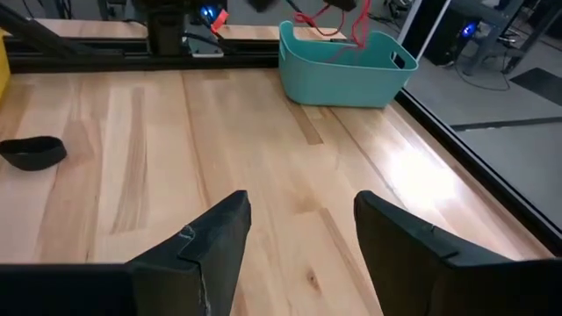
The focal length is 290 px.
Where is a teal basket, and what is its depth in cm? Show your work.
Location: (349, 77)
Endpoints: (280, 60), (410, 76)
Size in pixels = √((410 − 280)² + (76 − 60)²) = 131 px
True size ≈ 19.4 cm
Depth = focal length × true size / size in pixels = 290 × 19.4 / 131 = 42.9 cm
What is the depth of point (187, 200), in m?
0.287
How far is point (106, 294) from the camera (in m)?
0.034
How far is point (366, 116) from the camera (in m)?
0.451
